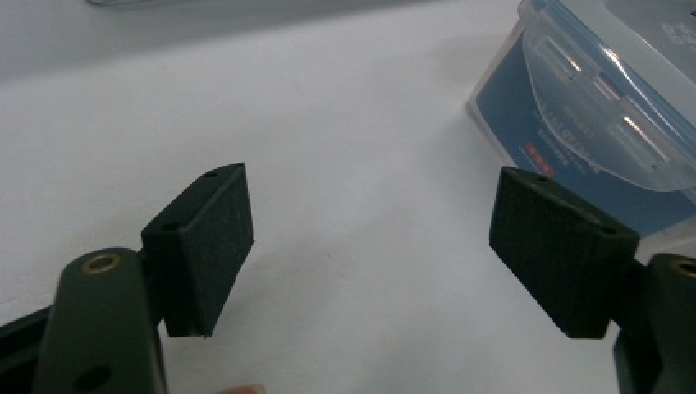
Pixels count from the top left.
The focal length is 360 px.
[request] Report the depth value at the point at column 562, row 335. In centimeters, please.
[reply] 14.2 cm
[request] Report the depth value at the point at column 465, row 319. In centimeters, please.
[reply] 13.6 cm
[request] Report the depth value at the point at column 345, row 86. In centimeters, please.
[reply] 18.9 cm
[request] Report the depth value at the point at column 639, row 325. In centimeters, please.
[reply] 6.8 cm
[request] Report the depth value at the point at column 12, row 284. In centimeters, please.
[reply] 10.7 cm
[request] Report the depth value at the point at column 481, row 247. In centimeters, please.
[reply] 15.5 cm
